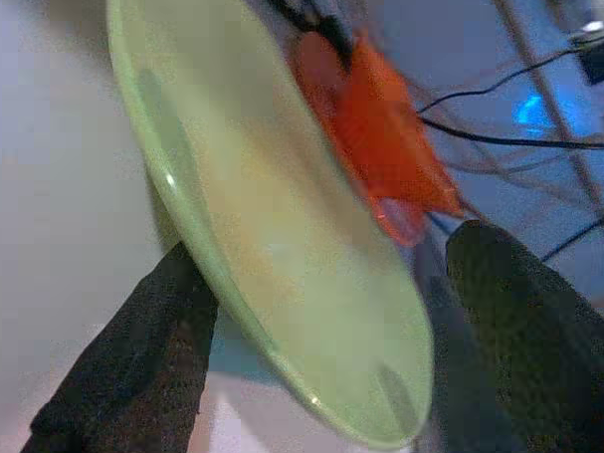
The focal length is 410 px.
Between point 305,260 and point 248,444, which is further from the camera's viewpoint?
point 305,260

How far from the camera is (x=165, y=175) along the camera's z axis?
0.077 metres

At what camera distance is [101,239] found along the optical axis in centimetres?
11.5

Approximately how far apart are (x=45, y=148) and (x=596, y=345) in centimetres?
13.3

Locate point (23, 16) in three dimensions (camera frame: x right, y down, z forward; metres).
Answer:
(-0.086, -0.065, 0.125)

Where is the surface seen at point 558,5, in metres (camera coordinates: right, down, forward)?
(0.283, -0.244, 0.438)

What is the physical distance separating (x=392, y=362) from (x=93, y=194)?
13.7 centimetres

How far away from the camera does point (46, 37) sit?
0.129 metres

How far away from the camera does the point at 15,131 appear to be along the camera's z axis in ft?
0.350

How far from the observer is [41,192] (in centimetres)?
10.6

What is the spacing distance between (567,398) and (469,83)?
507mm

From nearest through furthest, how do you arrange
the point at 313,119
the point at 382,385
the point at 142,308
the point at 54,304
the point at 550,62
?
the point at 142,308 → the point at 54,304 → the point at 382,385 → the point at 313,119 → the point at 550,62

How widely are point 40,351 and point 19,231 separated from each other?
2.9 cm

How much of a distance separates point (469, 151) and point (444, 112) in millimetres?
66

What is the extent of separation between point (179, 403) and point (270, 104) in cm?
17.4

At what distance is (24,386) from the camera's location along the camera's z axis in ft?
0.283

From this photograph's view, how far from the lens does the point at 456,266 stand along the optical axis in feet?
0.309

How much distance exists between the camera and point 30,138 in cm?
11.0

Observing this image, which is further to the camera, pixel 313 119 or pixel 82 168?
pixel 313 119

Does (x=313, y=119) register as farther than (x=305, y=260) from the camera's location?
Yes

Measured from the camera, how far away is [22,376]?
0.086 m

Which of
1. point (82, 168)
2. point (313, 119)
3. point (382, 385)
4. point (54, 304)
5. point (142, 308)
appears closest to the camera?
point (142, 308)

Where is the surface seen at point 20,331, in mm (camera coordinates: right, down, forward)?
(-62, 23, 89)
